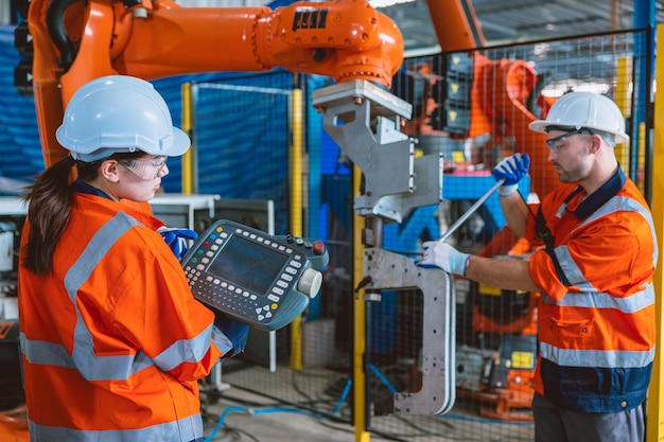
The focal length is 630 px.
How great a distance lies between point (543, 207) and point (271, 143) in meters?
3.77

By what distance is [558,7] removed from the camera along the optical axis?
13570 mm

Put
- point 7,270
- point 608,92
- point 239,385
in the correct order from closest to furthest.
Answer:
1. point 7,270
2. point 608,92
3. point 239,385

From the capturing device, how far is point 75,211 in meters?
1.82

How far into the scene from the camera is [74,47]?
3123mm

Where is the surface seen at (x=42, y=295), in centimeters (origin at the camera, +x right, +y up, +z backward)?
(-85, -22, -184)

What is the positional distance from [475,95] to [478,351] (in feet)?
6.48

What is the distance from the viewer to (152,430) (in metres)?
1.82

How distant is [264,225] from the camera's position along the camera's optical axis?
5.11 metres

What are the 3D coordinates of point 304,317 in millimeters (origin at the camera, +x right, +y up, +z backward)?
(-275, -982, -6371)

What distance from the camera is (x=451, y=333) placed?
2811mm

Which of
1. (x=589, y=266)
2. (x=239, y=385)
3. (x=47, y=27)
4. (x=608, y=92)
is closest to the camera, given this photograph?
(x=589, y=266)

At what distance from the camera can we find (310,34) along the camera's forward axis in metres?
2.87

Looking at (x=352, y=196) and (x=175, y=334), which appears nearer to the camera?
(x=175, y=334)

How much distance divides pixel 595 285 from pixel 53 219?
210cm

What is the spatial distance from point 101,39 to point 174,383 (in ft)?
6.46

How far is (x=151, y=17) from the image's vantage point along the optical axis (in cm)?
322

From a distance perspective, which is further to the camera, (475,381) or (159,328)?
(475,381)

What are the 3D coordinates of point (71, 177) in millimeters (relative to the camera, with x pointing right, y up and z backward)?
(-1171, 196, -2816)

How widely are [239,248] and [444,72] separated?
2823 mm

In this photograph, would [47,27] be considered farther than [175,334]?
Yes

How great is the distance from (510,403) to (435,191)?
2.58m

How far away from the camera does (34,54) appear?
3.12m
